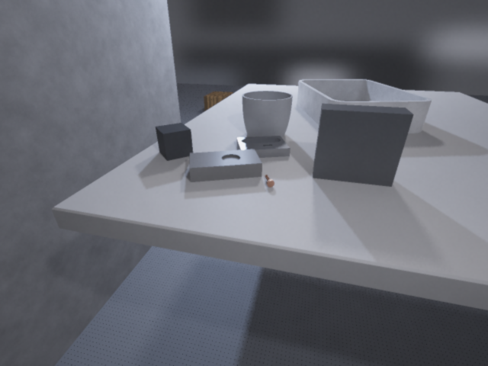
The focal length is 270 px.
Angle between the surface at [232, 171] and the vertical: 0 deg
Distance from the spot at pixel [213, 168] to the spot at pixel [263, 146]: 11.0 centimeters
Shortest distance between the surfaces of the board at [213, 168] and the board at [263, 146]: 1.2 centimeters
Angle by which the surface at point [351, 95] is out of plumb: 0 deg
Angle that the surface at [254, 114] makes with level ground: 86 deg
